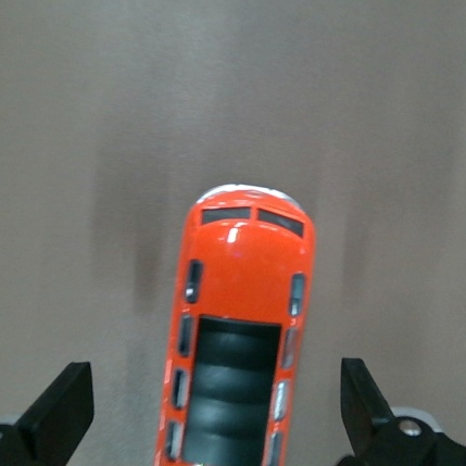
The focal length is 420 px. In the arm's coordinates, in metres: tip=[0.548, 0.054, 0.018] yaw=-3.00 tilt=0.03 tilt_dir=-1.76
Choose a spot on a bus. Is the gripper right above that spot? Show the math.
Bus: pixel (237, 336)
Going straight down, the gripper lands at: (219, 369)
Offset right in the picture ≈ 0.008 m
Offset up in the picture ≈ 0.020 m
Picture right, in the arm's axes = (cos(yaw), sin(yaw)) = (cos(-3.00), sin(-3.00)) = (-0.990, -0.141)
Picture up, in the arm's axes = (-sin(yaw), cos(yaw)) = (0.141, -0.990)
Move = offset right × picture right + offset up × picture up = 0.008 × (-0.990, -0.141) + 0.020 × (0.141, -0.990) = (-0.005, -0.021) m
Goal = tip + move = (0.548, 0.054) + (-0.005, -0.021) = (0.543, 0.033) m
Distance to move = √((-0.005)² + (-0.021)²) = 0.022 m
Lined up (within 0.02 m)? 0.022 ≥ 0.02, so no
